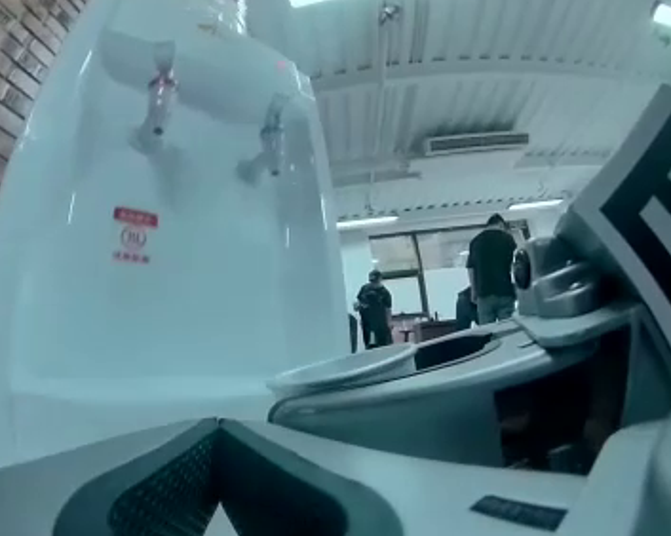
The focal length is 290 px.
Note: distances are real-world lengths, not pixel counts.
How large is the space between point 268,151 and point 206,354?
183mm

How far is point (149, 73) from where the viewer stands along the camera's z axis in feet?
0.622

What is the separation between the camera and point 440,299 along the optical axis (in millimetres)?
5274

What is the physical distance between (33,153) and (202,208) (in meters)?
0.135

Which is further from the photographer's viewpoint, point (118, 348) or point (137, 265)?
point (137, 265)

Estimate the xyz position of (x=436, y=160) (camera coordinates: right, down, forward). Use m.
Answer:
(1.277, -1.283, 3.572)

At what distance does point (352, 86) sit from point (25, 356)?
294.3 centimetres

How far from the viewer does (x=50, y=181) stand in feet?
0.370

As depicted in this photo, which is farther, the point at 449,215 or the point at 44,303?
the point at 449,215

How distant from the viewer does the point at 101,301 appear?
0.140 metres

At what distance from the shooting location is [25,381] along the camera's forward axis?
0.081 meters

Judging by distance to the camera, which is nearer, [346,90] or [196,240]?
[196,240]

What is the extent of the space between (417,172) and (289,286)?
3.901 meters

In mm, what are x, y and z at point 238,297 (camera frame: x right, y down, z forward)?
(-78, 25, 227)

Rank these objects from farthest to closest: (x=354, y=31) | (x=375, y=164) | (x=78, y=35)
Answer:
(x=375, y=164) → (x=354, y=31) → (x=78, y=35)

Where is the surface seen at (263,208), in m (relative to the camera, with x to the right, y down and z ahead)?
(-0.067, -0.059, 0.269)

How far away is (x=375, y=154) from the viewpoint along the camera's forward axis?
3740 mm

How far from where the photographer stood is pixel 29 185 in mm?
97

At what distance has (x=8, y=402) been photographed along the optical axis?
0.225 ft

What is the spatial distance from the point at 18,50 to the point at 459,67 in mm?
3204

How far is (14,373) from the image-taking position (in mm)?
76

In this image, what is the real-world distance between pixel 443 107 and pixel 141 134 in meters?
3.649

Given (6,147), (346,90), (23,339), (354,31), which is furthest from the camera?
(346,90)
